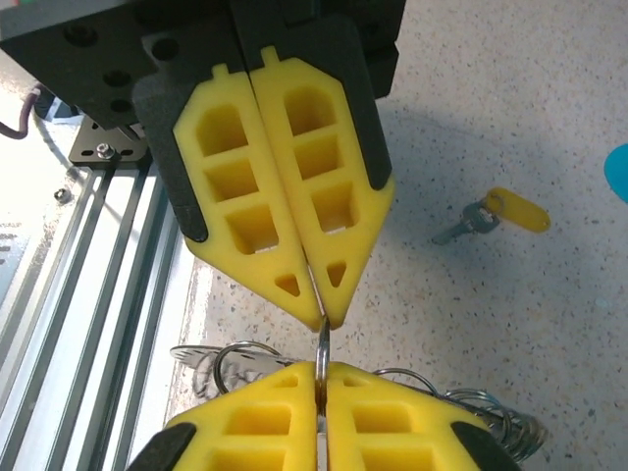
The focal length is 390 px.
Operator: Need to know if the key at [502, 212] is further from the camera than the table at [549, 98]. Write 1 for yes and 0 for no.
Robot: 0
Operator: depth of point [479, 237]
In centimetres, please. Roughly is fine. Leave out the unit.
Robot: 28
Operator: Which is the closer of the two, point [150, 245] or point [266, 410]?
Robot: point [266, 410]
